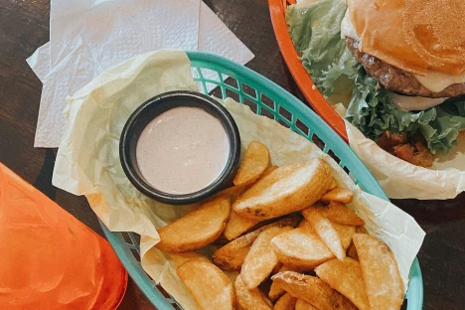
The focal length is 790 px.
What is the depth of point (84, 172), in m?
0.434
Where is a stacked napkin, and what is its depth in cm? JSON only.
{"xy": [120, 36], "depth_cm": 51.3}
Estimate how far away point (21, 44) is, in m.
0.524
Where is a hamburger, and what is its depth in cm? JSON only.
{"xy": [424, 29], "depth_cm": 45.1}
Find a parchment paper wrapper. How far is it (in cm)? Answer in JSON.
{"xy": [145, 214], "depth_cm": 45.5}
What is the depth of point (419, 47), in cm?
45.3
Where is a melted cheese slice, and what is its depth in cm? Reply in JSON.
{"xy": [427, 78], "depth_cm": 46.2}
